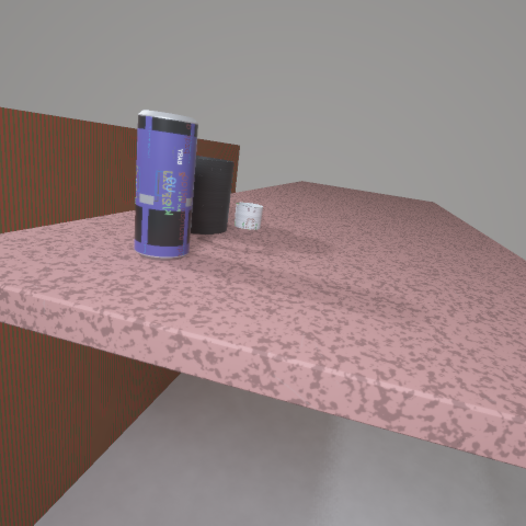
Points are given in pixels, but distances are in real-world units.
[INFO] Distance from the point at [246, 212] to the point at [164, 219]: 21.3 centimeters
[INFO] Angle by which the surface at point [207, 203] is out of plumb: 1 degree
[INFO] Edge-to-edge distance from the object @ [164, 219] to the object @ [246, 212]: 16.4 centimeters
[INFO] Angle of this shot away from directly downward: 73 degrees
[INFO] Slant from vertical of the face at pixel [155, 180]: 0 degrees
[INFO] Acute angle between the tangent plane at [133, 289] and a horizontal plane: 0 degrees
